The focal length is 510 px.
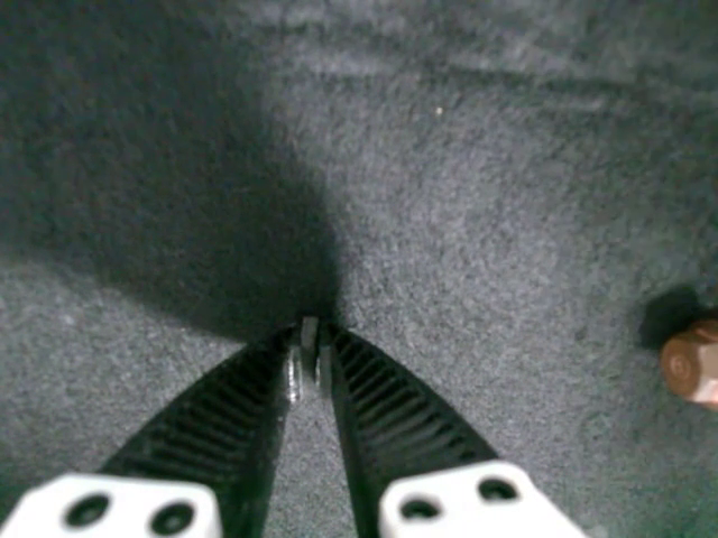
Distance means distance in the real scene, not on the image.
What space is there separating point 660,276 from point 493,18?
6.6 centimetres

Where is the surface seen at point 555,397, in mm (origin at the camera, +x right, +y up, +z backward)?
(52, -34, -128)

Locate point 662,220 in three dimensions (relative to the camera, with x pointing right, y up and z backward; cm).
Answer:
(6.4, 0.9, -10.4)

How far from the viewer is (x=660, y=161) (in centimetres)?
9.8

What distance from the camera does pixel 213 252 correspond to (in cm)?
10.6

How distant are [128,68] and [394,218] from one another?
5.5 centimetres

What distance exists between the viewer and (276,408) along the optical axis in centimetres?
9.9

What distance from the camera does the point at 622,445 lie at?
0.137 m

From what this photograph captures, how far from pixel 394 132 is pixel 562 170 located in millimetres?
33

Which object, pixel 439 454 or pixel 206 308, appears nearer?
pixel 439 454

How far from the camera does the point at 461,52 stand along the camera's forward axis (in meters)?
0.088

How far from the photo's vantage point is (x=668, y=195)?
10.1 cm

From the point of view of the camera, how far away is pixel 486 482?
76mm

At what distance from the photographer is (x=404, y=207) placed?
0.101 metres

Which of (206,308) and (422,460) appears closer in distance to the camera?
(422,460)

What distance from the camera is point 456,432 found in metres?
0.087

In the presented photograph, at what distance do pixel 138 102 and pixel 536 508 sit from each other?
91 mm

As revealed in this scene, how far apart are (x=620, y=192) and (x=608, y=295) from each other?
2.4cm

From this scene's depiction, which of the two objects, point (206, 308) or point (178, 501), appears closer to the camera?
point (178, 501)

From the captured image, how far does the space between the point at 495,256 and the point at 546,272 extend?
0.012 metres

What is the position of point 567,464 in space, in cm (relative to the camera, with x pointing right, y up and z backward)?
(6.0, -5.5, -14.0)
